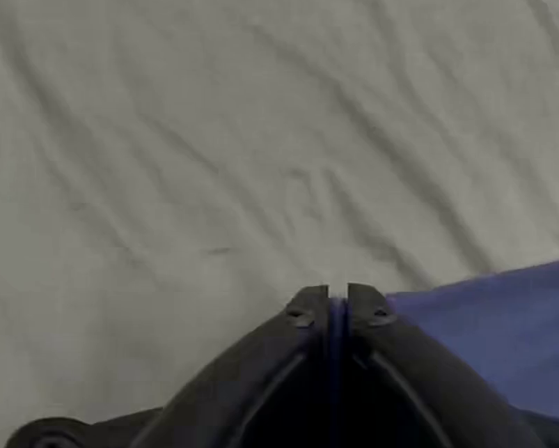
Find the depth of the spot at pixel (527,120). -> 21.5 cm
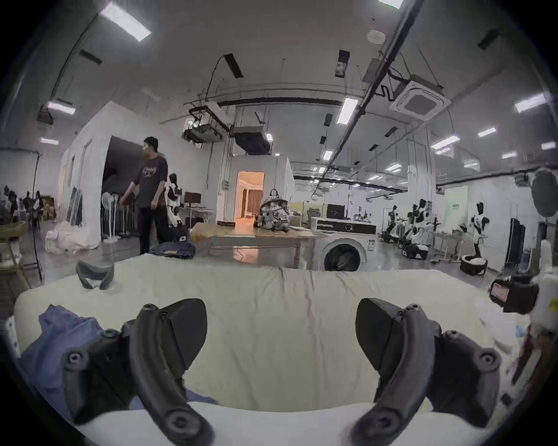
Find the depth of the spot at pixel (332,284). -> 73.1 cm
